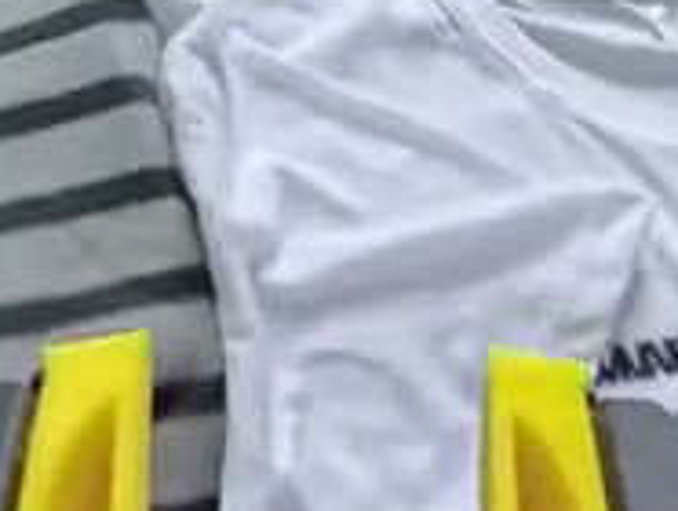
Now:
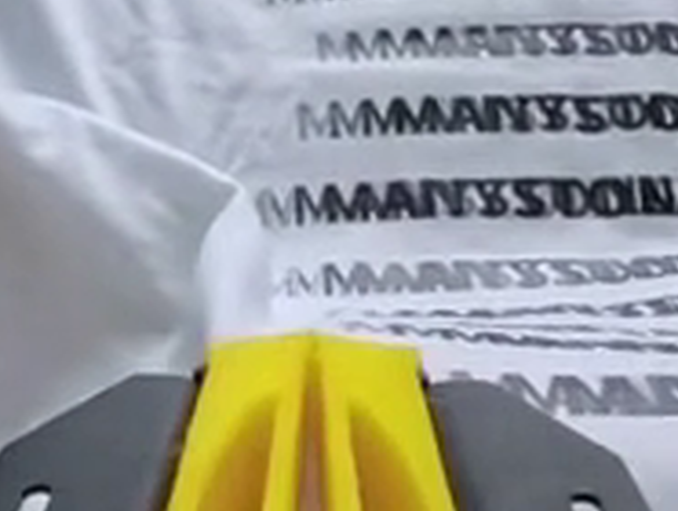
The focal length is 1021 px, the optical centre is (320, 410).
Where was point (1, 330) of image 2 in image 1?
out of view
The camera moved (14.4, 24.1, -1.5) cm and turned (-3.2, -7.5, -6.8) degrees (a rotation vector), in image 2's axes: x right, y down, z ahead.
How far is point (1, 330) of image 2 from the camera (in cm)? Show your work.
Same point in image 1: out of view, so can't triangulate
Depth ≈ 28.2 cm
